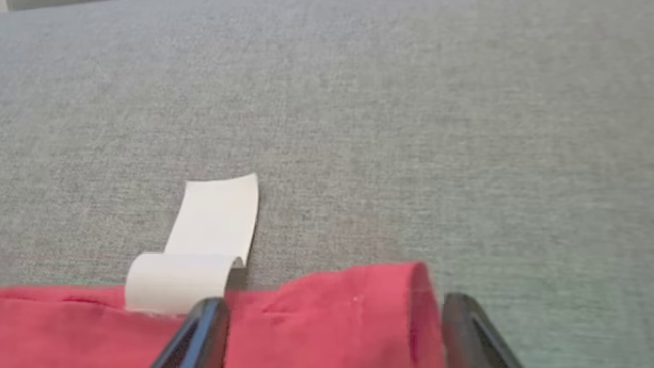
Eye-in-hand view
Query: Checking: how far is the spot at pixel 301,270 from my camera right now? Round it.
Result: 14 cm
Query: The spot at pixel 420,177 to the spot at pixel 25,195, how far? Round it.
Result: 13 cm
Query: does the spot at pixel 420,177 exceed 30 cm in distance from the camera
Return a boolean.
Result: false
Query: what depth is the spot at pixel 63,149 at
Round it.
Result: 19 cm
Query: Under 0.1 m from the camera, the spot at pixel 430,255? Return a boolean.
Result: false
